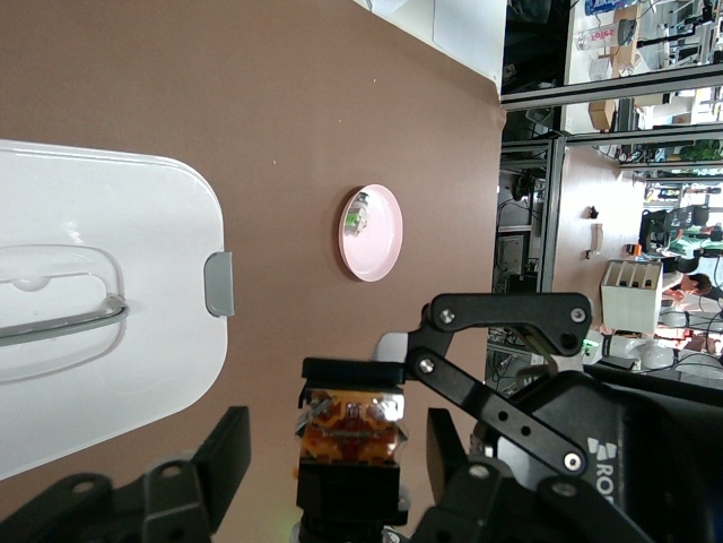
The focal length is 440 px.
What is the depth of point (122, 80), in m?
0.473
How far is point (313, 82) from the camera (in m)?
0.686
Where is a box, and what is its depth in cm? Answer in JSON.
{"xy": [599, 118], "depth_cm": 176.5}
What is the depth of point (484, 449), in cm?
13.6
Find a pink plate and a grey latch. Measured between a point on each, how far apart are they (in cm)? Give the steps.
Pink plate: pixel (369, 253), depth ~ 82.4 cm
Grey latch: pixel (219, 268), depth ~ 41.6 cm
Difference across the image ~ 15.2 cm
Depth difference = 82.4 - 41.6 = 40.8 cm
Straight-line distance = sqrt(difference across the image**2 + depth difference**2) = sqrt(15.2**2 + 40.8**2) = 43.5 cm
